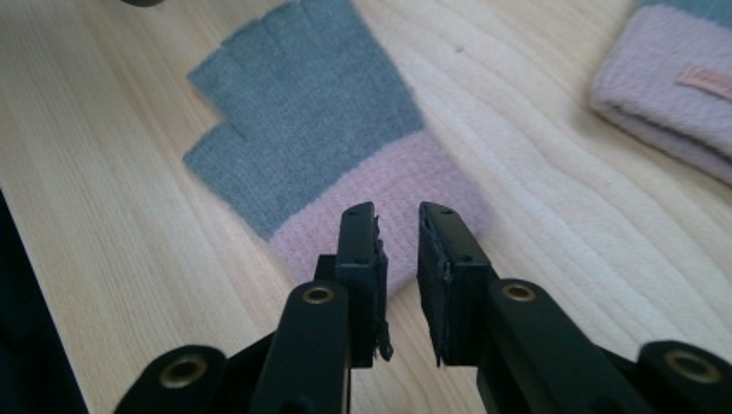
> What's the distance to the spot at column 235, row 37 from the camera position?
19 cm
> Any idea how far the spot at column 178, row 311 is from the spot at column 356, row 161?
10 cm
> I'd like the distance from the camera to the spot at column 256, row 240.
17 cm
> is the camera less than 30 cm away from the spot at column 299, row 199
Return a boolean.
true
